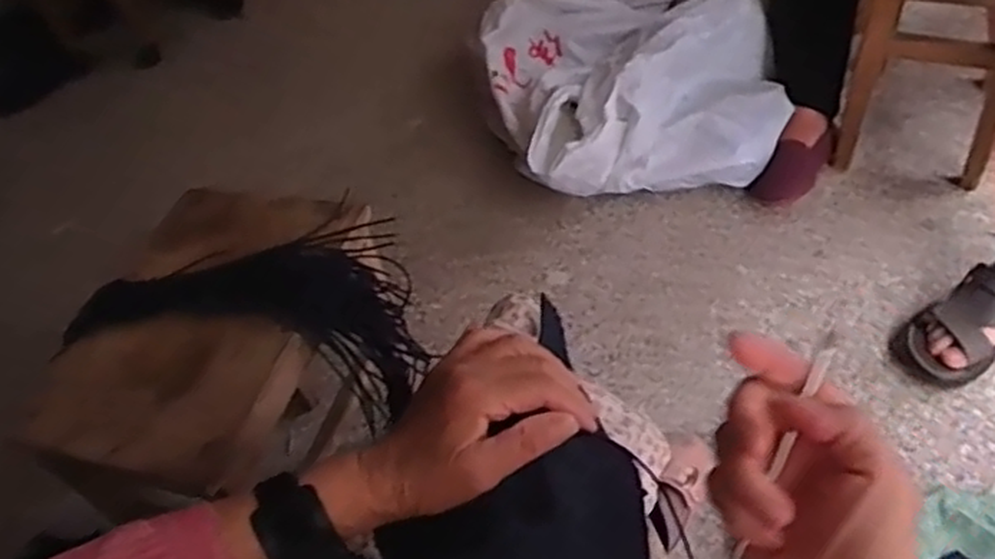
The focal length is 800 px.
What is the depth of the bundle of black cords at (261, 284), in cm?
78.2
